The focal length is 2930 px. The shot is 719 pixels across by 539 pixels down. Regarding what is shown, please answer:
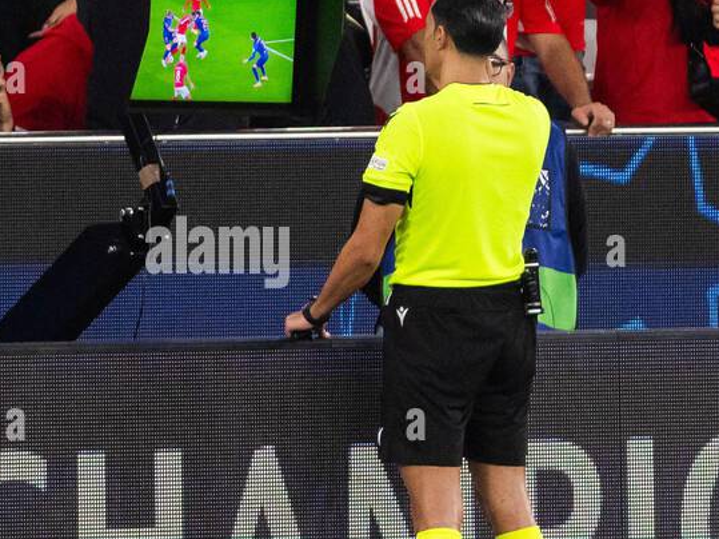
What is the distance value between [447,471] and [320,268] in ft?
6.44

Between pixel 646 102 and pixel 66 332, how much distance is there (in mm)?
2934

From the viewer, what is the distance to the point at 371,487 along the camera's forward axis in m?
8.50

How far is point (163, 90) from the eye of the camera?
8788 mm

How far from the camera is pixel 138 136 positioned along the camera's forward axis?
8915 millimetres

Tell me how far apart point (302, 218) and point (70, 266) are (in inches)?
47.1

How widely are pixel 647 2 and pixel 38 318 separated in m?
3.12

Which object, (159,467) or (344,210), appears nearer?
(159,467)

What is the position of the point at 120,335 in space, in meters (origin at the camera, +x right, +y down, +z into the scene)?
(-0.78, 0.22, 9.57)

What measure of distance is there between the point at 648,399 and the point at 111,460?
5.21 ft

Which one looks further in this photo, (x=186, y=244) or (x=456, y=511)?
(x=186, y=244)

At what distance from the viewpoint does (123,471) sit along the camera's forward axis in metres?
8.30

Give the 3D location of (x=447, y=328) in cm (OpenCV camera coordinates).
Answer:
(24, 16, 795)

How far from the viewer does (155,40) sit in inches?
344

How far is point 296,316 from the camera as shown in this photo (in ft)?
27.5

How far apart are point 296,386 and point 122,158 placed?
155cm

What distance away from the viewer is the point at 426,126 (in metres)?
7.97

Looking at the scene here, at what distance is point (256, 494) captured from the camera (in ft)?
27.5

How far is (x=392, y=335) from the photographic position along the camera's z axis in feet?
26.4

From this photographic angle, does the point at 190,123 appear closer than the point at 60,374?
No

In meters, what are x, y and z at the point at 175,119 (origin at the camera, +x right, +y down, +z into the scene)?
(-0.63, -0.52, 10.06)
